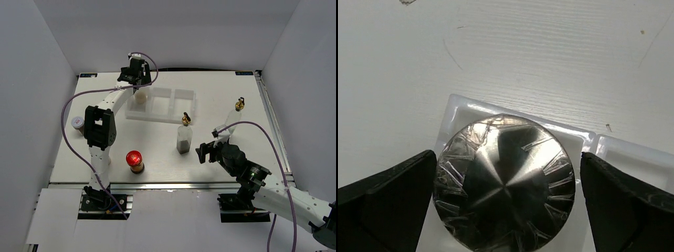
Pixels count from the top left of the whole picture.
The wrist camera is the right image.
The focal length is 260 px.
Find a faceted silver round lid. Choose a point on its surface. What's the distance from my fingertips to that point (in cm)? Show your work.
Where the fingertips would meet: pixel (507, 157), depth ≈ 14.9 cm
Faceted silver round lid: pixel (505, 185), depth ≈ 12.1 cm
Ahead = object depth - fingertip depth = 12.1 - 14.9 = -2.8 cm
Right of the fingertips ≈ 0.0 cm
Down from the fingertips ≈ 1.0 cm
Distance = √(ahead² + right² + down²) = √((-2.8)² + 0.0² + 1.0²) = 3.0 cm
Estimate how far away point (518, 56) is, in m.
0.284
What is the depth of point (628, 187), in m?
0.091
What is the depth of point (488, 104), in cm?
28.0
